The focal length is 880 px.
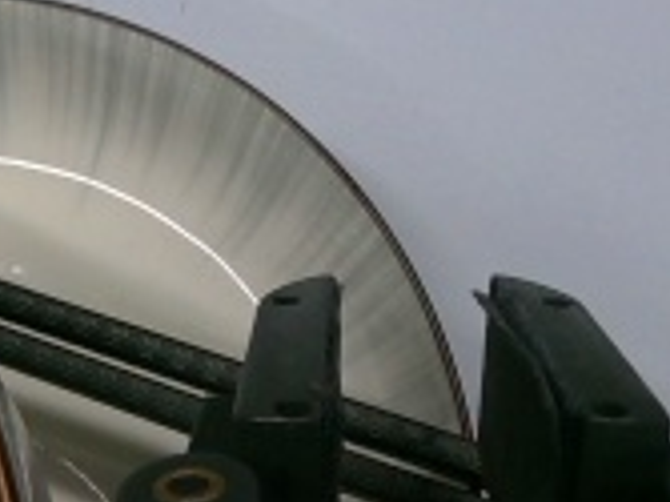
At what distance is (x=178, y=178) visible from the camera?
159mm

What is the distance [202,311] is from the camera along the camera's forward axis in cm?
15.4

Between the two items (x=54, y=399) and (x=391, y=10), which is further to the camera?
(x=391, y=10)

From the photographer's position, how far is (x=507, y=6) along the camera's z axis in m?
0.201

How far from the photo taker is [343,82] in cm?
18.9

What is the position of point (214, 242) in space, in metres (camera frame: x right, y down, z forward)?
(-0.021, -0.001, 0.157)

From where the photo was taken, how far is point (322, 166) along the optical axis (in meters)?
0.144

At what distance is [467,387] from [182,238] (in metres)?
0.060

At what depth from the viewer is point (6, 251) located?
0.519ft

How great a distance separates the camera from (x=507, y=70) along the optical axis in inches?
7.63

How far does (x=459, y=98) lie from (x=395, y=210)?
0.102 feet

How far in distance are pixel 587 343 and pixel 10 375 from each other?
10.4cm

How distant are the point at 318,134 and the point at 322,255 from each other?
0.144ft

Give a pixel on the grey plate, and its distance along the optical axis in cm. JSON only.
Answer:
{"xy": [150, 118], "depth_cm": 15.7}

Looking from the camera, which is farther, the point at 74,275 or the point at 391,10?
the point at 391,10

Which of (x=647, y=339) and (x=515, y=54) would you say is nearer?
(x=647, y=339)

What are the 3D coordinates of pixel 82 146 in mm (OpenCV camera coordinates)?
(-46, -19, 162)

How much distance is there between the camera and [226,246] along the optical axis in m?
0.156
